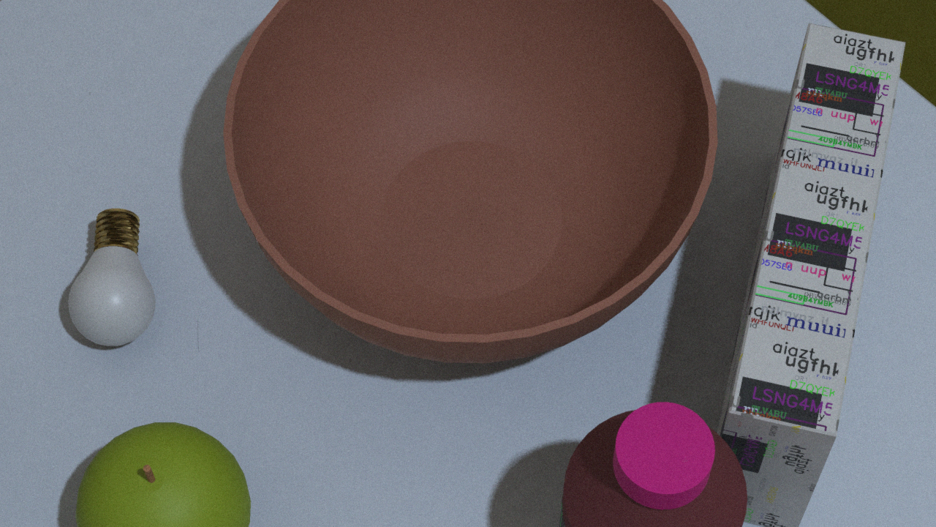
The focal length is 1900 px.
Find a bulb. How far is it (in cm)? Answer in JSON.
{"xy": [112, 284], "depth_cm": 70.5}
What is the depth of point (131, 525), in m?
0.639
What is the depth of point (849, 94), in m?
0.671
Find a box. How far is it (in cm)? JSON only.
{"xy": [809, 270], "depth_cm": 63.8}
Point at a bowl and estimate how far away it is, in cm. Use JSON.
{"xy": [470, 164], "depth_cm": 76.0}
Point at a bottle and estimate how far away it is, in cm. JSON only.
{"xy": [654, 473], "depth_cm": 57.1}
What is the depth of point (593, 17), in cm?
74.0
